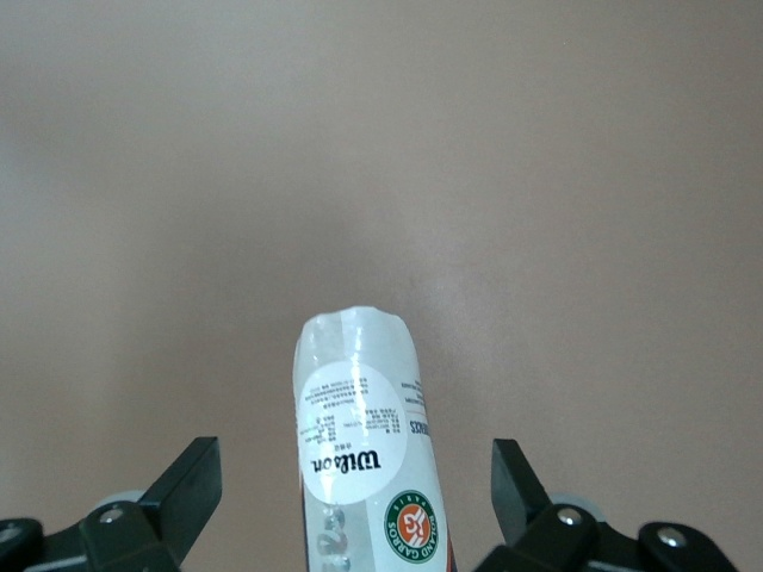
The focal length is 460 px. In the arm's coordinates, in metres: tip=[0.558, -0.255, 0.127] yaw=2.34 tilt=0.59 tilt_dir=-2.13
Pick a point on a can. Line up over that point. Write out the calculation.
Can: pixel (364, 447)
Going straight down, the gripper lands at: (381, 479)
Error right in the picture ≈ -0.009 m
Error up in the picture ≈ 0.014 m
Picture right, in the arm's axes = (cos(yaw), sin(yaw)) = (cos(2.34), sin(2.34)) = (-0.696, 0.718)
Picture up, in the arm's axes = (-sin(yaw), cos(yaw)) = (-0.718, -0.696)
Move = error right × picture right + error up × picture up = -0.009 × (-0.696, 0.718) + 0.014 × (-0.718, -0.696) = (-0.004, -0.016) m
Target = tip + move = (0.558, -0.255) + (-0.004, -0.016) = (0.554, -0.271) m
Distance to move = √((-0.004)² + (-0.016)²) = 0.016 m
Lined up to begin with (within 0.02 m)? 0.016 < 0.02, so yes
